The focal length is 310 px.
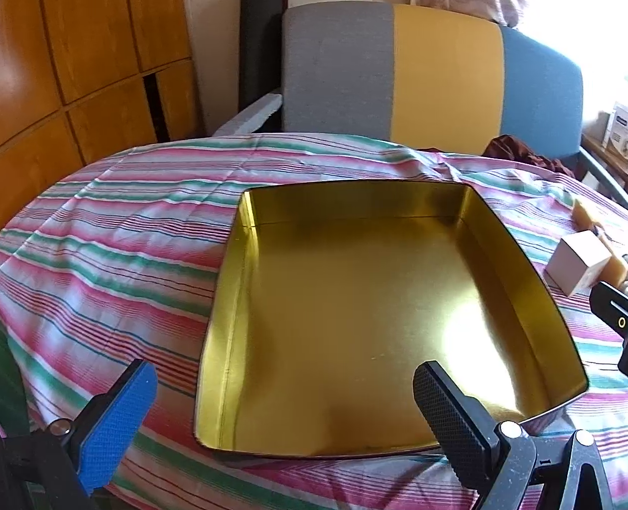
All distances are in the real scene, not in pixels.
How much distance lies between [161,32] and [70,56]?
473 millimetres

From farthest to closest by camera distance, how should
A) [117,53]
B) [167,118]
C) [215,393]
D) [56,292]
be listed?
[167,118] → [117,53] → [56,292] → [215,393]

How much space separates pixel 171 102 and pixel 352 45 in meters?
0.722

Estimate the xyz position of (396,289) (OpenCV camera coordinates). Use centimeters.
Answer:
(7.9, 3.2, 28.6)

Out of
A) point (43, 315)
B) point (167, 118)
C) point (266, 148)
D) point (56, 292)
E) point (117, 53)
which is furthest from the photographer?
point (167, 118)

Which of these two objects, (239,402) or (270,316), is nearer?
(239,402)

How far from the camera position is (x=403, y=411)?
0.645 feet

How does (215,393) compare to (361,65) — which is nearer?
(215,393)

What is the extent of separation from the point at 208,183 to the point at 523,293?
1.466 ft

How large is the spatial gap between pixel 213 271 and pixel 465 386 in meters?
0.263

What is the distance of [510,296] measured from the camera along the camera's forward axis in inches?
10.59

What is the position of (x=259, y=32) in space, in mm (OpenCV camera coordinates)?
(-176, -815, 902)

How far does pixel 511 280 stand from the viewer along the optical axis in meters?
0.266

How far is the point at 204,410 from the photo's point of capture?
0.156 meters

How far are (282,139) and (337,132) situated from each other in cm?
51.5

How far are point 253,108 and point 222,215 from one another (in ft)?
1.973

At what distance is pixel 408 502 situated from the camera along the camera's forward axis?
14.3cm

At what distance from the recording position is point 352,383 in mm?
216

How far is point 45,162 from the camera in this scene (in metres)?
0.560

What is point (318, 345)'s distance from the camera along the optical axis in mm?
241

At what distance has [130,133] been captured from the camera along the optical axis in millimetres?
878

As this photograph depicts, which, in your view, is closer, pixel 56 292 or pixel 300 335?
pixel 300 335

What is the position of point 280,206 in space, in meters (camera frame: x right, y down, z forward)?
(-0.038, -0.056, 0.351)
